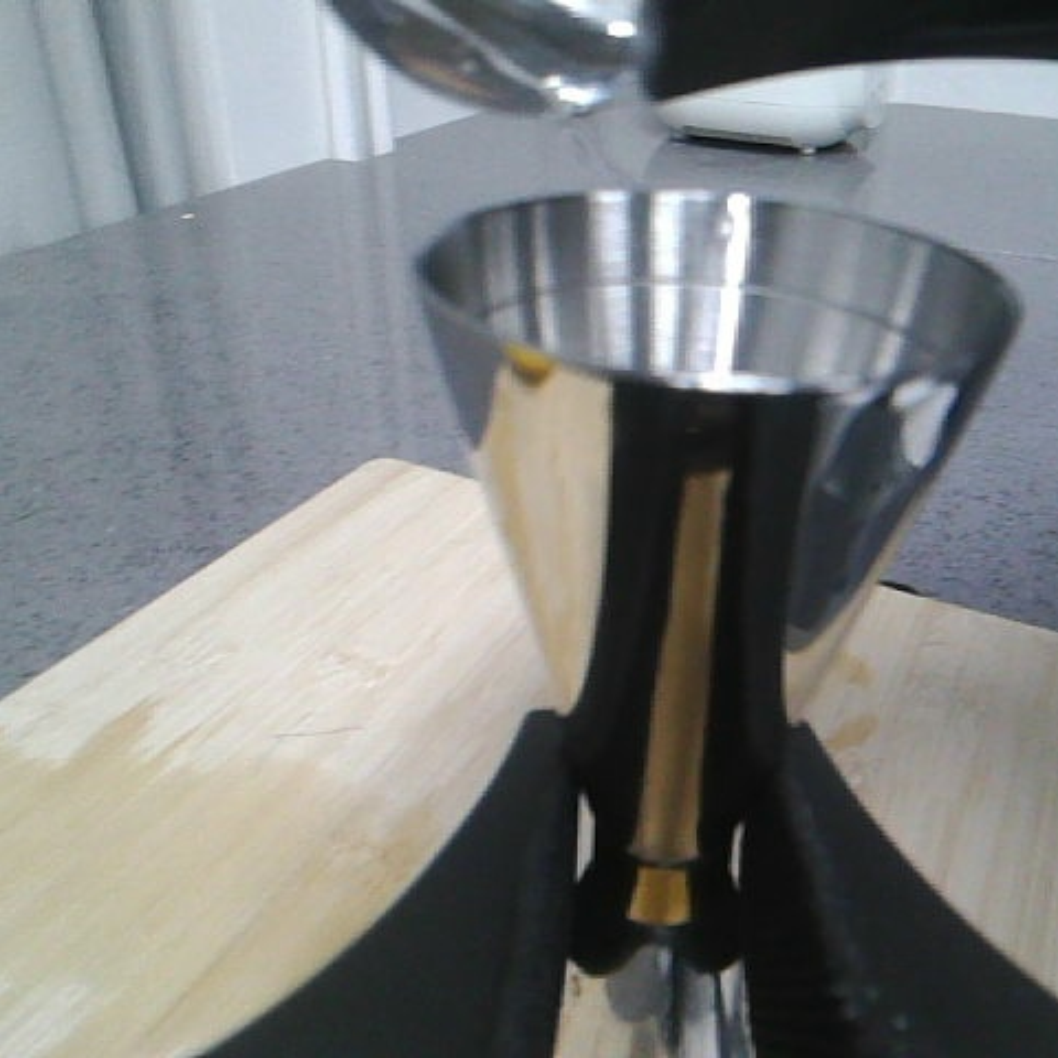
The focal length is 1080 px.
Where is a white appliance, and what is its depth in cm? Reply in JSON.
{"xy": [807, 111], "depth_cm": 93.9}
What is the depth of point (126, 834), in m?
0.232
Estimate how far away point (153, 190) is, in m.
0.718
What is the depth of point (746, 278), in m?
0.123
